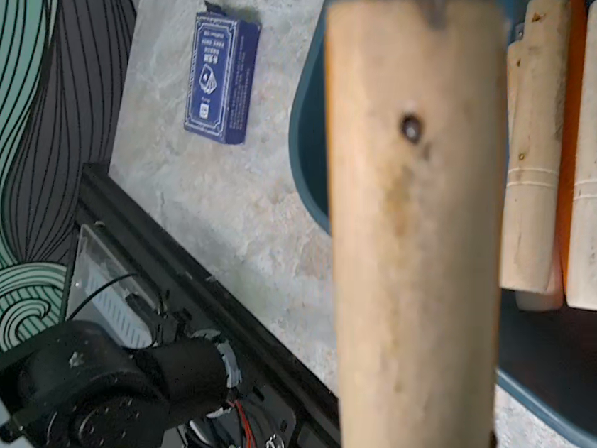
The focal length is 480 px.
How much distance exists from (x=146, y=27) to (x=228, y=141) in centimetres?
18.5

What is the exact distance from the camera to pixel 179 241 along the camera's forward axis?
49.3cm

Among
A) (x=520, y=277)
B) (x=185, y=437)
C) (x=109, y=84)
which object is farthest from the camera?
(x=109, y=84)

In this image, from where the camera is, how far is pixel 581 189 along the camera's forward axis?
0.188 metres

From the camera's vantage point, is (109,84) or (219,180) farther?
(109,84)

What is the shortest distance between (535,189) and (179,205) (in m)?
0.360

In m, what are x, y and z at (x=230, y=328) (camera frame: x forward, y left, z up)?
(0.435, 0.053, -0.085)

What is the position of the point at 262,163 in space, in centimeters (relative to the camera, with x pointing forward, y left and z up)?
(40.3, 2.4, 4.4)

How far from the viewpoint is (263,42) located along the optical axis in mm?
399

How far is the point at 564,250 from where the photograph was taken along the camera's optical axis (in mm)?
199

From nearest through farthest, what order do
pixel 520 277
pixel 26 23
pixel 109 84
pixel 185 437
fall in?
pixel 520 277
pixel 185 437
pixel 26 23
pixel 109 84

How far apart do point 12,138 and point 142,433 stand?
0.350 meters

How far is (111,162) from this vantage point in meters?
0.580

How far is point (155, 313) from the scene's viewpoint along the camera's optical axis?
495mm

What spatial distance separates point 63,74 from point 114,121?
65mm

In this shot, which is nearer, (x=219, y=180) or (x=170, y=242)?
(x=219, y=180)

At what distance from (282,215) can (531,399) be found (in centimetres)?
24.6

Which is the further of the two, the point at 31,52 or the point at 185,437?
the point at 31,52

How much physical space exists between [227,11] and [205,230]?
0.175 meters

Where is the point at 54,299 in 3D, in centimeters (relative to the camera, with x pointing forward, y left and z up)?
(67.9, 28.9, -9.0)

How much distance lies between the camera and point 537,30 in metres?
0.207

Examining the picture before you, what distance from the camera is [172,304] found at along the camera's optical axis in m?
0.487

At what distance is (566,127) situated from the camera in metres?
0.202
